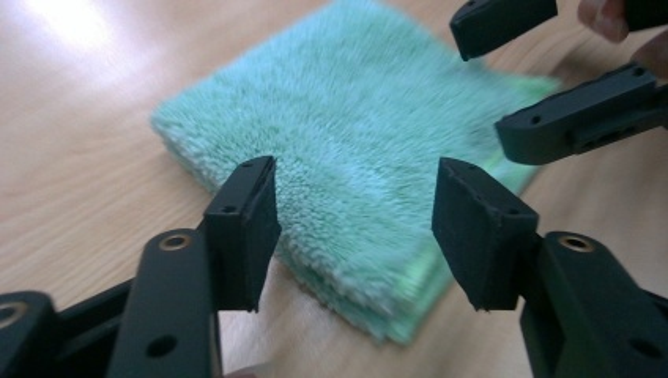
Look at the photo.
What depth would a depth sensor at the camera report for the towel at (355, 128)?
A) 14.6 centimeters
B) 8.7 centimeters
A)
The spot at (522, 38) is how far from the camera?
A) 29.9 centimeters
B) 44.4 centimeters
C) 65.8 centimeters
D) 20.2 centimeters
D)
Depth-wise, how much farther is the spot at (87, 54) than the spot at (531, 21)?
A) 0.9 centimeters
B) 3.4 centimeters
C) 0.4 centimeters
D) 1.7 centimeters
B)
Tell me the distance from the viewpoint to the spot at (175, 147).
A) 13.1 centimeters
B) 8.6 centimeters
A)
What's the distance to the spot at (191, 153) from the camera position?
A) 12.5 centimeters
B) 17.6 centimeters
A)
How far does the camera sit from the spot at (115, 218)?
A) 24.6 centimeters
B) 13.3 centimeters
B)
